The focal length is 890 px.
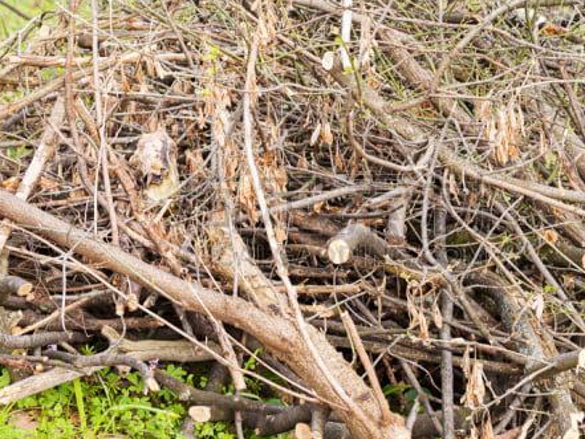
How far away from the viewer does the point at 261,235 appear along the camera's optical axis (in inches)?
149

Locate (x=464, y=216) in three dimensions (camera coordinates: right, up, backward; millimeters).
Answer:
(746, 11, -3833)

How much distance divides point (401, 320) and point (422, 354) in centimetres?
18

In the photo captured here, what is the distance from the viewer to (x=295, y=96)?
155 inches

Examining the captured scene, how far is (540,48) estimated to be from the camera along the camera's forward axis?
3265 mm

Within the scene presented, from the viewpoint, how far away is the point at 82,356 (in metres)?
3.52

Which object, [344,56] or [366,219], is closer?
[344,56]

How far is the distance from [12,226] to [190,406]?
3.32 ft

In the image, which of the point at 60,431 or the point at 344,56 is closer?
the point at 344,56

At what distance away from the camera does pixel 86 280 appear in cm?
379

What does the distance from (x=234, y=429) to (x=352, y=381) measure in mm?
668

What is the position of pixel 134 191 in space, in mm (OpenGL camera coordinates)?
(-592, 105, -3388)

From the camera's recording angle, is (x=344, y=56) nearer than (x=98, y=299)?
Yes

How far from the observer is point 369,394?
10.9 ft

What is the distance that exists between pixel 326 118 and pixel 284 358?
962 millimetres

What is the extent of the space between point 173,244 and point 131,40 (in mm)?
1061

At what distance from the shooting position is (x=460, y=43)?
2944 mm

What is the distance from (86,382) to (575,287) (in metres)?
2.16

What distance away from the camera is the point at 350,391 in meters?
3.33

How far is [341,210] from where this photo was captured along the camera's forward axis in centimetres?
386

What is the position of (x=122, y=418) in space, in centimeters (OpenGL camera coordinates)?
(-69, -81, -365)
